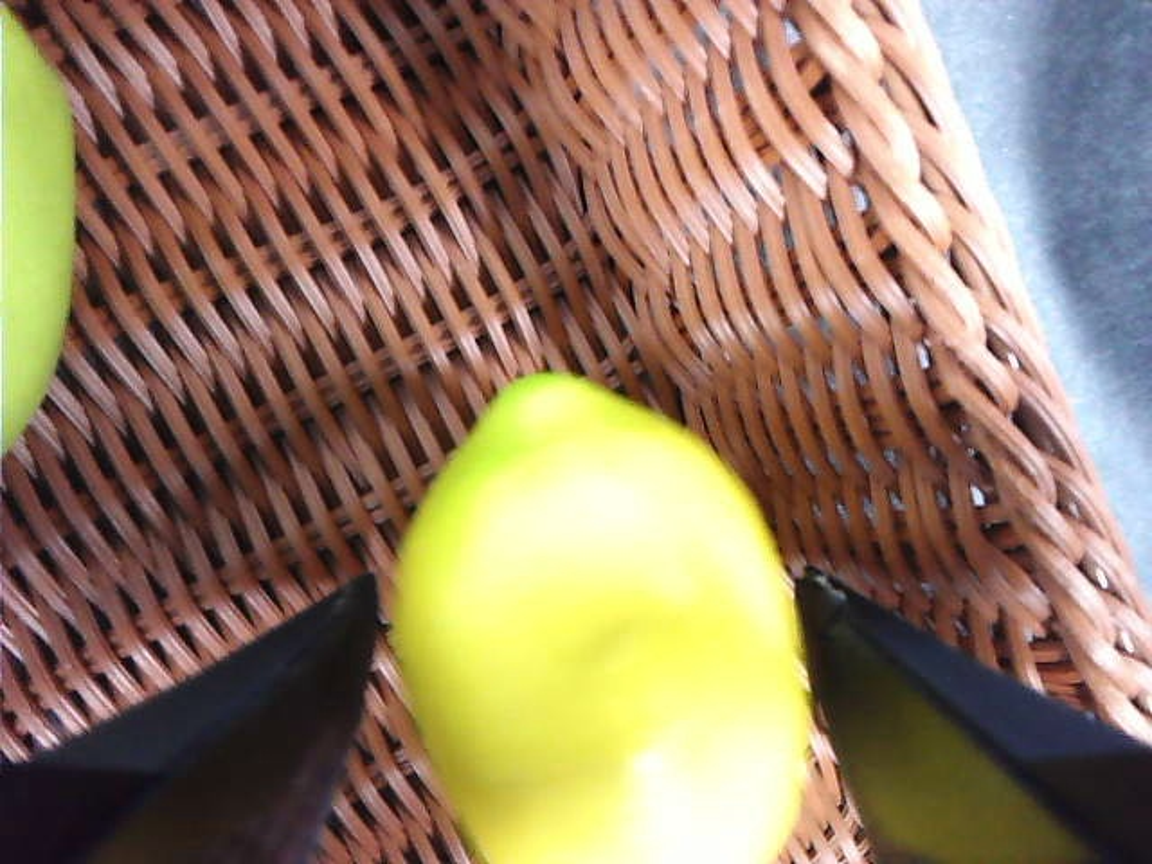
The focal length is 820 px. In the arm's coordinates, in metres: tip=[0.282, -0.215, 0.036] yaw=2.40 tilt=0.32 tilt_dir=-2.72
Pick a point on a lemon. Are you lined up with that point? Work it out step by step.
Lemon: pixel (602, 629)
Spot straight below the gripper: (589, 598)
Gap right in the image ≈ -0.003 m
Gap up in the image ≈ 0.006 m, ignoring height (the point only appears below the landing spot because of the viewpoint)
Image right, in the arm's axes = (cos(yaw), sin(yaw)) = (cos(2.40), sin(2.40)) = (-0.737, 0.675)
Image up, in the arm's axes = (-sin(yaw), cos(yaw)) = (-0.675, -0.737)
Move = gap right × image right + gap up × image up = -0.003 × (-0.737, 0.675) + 0.006 × (-0.675, -0.737) = (-0.002, -0.006) m
Target = tip + move = (0.282, -0.215) + (-0.002, -0.006) = (0.280, -0.221) m
Length of the move = √((-0.002)² + (-0.006)²) = 0.006 m
Lined up (within 0.02 m)? 0.006 < 0.02, so yes
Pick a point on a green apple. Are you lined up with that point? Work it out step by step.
Green apple: pixel (27, 234)
Spot straight below the gripper: (589, 598)
Gap right in the image ≈ -0.068 m
Gap up in the image ≈ 0.052 m
Image right, in the arm's axes = (cos(yaw), sin(yaw)) = (cos(2.40), sin(2.40)) = (-0.737, 0.675)
Image up, in the arm's axes = (-sin(yaw), cos(yaw)) = (-0.675, -0.737)
Move = gap right × image right + gap up × image up = -0.068 × (-0.737, 0.675) + 0.052 × (-0.675, -0.737) = (0.015, -0.084) m
Target = tip + move = (0.282, -0.215) + (0.015, -0.084) = (0.297, -0.299) m
Length of the move = √(0.015² + (-0.084)²) = 0.085 m
Lined up (within 0.02 m)? 0.085 ≥ 0.02, so no
